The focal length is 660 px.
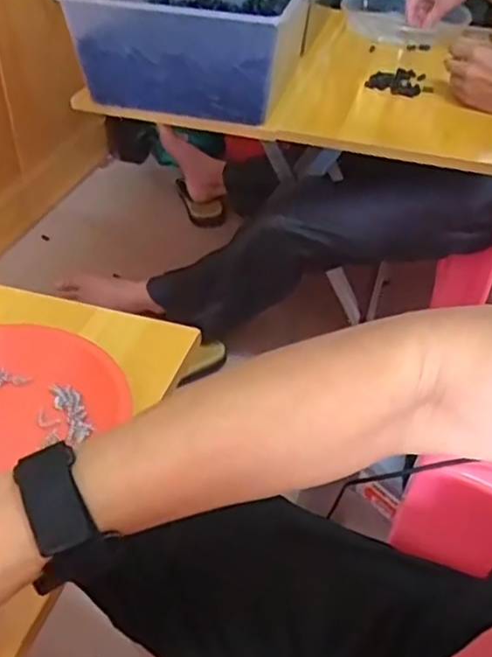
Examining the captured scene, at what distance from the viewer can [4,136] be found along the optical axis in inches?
58.97

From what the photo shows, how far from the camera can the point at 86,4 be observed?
0.82m

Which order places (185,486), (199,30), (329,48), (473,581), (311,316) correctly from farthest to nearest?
(329,48), (311,316), (199,30), (473,581), (185,486)

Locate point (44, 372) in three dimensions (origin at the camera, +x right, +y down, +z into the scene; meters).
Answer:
(-0.155, 0.034, 0.511)

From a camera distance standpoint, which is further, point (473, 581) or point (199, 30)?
point (199, 30)

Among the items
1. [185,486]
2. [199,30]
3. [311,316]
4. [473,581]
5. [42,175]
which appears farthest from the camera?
[42,175]

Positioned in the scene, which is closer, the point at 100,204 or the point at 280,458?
the point at 280,458

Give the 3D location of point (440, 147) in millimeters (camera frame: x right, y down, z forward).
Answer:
(343, -320, 1154)

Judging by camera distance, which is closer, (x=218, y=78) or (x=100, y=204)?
(x=218, y=78)

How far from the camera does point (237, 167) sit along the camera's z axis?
1.52 meters

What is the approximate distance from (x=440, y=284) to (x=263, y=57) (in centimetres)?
48.4

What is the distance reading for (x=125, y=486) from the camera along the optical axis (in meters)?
0.29

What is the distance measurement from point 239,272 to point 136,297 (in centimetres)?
25.7

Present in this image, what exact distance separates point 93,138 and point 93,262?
314mm

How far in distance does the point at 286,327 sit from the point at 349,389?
976mm

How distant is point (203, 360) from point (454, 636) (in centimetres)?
80.0

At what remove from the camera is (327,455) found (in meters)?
0.31

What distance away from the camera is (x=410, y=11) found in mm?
1217

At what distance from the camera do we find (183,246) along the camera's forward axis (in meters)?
1.72

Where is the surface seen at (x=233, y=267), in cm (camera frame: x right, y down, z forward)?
(-2.1, -10.8, 116.1)

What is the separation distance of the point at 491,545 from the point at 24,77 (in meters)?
1.35

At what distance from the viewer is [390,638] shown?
1.512ft

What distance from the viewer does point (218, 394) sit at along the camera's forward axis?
0.993 feet
